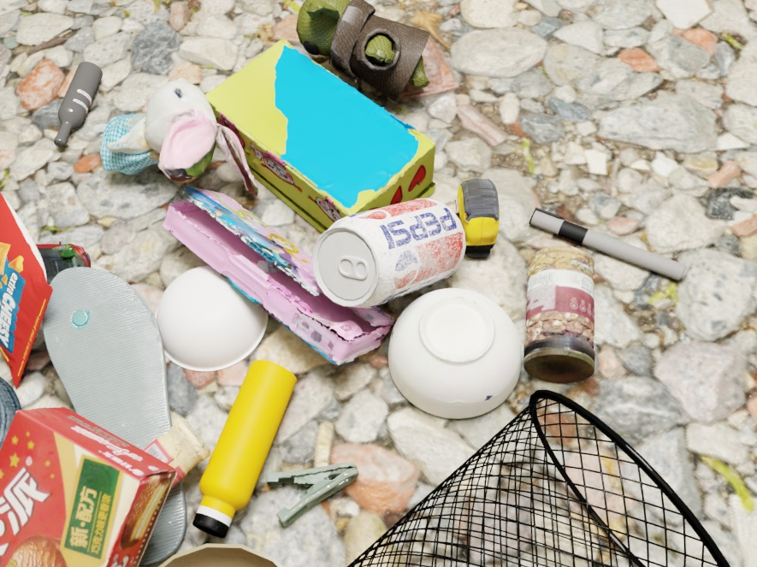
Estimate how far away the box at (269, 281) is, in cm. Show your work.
Opposite edges: (164, 219), (379, 345)
Actual span ≈ 22.8 cm
Apparent span = √((379 − 164)² + (345 − 219)²) = 249 px
Focal length ≈ 780 px
Distance = focal length × actual span / apparent span = 780 × 22.8 / 249 = 71.4 cm
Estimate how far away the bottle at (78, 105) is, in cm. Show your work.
Opposite edges: (95, 64), (57, 146)
Actual span ≈ 10.3 cm
Apparent span = √((95 − 57)² + (146 − 64)²) = 90 px
Distance = focal length × actual span / apparent span = 780 × 10.3 / 90 = 89.3 cm
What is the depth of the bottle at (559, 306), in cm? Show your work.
Opposite edges: (559, 246), (559, 383)
Actual span ≈ 11.8 cm
Apparent span = 383 − 246 = 137 px
Distance = focal length × actual span / apparent span = 780 × 11.8 / 137 = 67.2 cm
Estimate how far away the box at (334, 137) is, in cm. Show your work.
Opposite edges: (254, 58), (427, 196)
Actual span ≈ 22.3 cm
Apparent span = √((427 − 254)² + (196 − 58)²) = 221 px
Distance = focal length × actual span / apparent span = 780 × 22.3 / 221 = 78.7 cm
